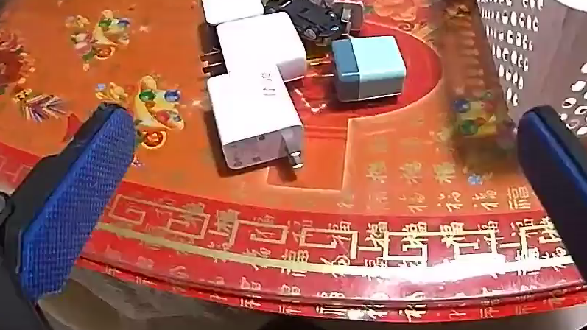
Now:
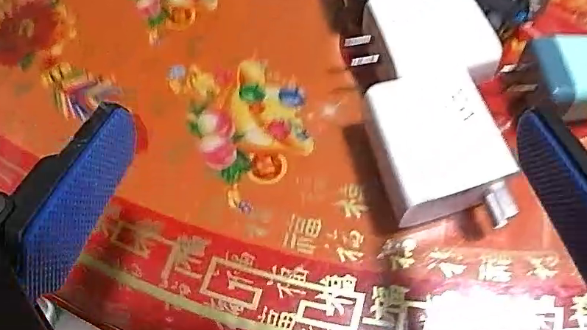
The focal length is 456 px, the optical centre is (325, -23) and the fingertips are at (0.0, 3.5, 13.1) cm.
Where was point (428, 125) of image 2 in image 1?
[240, 98]
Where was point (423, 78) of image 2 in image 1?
[243, 72]
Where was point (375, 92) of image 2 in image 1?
[210, 82]
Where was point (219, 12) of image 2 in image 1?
[130, 46]
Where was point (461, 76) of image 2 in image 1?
[269, 68]
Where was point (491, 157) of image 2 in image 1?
[281, 116]
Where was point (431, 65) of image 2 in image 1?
[251, 64]
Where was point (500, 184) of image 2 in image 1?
[290, 135]
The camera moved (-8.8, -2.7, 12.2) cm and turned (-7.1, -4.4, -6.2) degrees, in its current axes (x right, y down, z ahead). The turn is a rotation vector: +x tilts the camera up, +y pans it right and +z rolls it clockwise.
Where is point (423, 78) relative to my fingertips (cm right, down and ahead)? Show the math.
Match in image 1: (243, 72)
Lens distortion: small
Without the rotation = (243, 72) rotated by (7.1, 4.4, 6.2) degrees = (273, 6)
Disparity in x = 273 - 423 = -150 px
Pixels from centre = 273 - 325 = -52 px
Depth = (focal length * move right - pixels from centre * move ahead) / disparity = (456 * (-8.8) - (-52) * 12.2) / (-150) = (-4012.8 - (-634.4)) / (-150) = -3378.4 / (-150) = 22.5 cm
Right of the camera ~ 5.0 cm
Down from the camera ~ 5.2 cm
From the fingertips = (right, down, depth) - fingertips = (5.0, 5.2, 22.5) - (0.0, 3.5, 13.1) = (5.0, 1.7, 9.4) cm
Would the fingertips close on that exact spot? no
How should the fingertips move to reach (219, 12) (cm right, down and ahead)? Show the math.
Match in image 1: (130, 46)
Lens distortion: too large to triangulate
Depth ~ 30.7 cm
Right of the camera ~ -7.3 cm
Down from the camera ~ 2.4 cm
From the fingertips = (right, down, depth) - fingertips = (-7.3, 2.4, 30.7) - (0.0, 3.5, 13.1) = (-7.3, -1.1, 17.6) cm
Would the fingertips close on that exact spot? no
